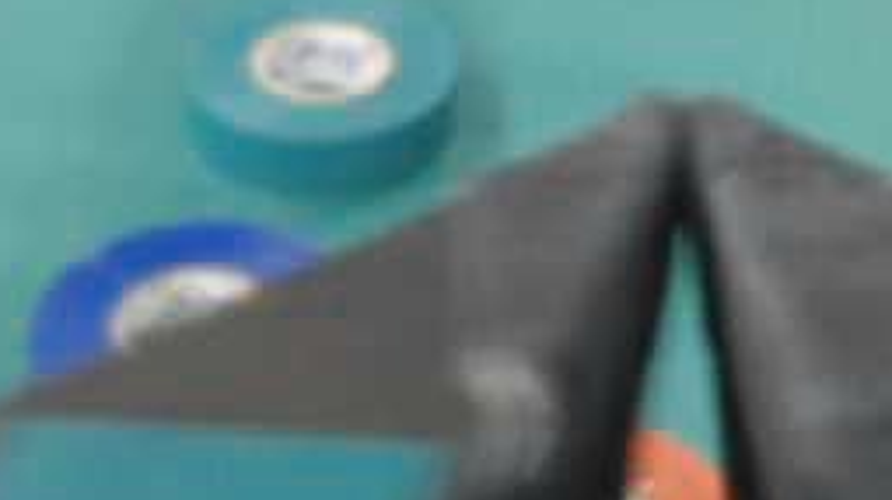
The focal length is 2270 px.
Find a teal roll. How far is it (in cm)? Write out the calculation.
Position in the image: (323, 92)
Opposite edges: (190, 92), (452, 92)
Size in pixels = 452 - 190 = 262 px
True size ≈ 6.8 cm
Distance from the camera = focal length × true size / size in pixels = 2270 × 6.8 / 262 = 58.9 cm
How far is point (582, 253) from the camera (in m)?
0.114
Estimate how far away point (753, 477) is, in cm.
13.1
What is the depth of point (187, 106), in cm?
61.4
